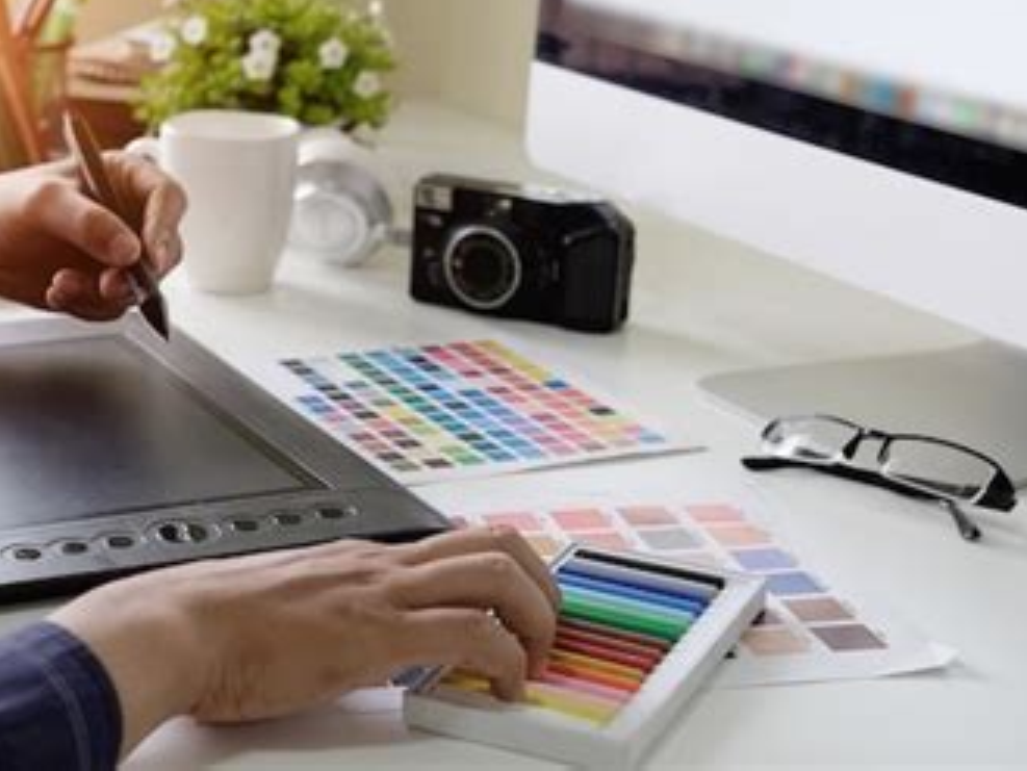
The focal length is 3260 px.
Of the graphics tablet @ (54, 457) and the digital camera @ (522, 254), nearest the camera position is the graphics tablet.
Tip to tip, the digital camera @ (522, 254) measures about 0.12 m.
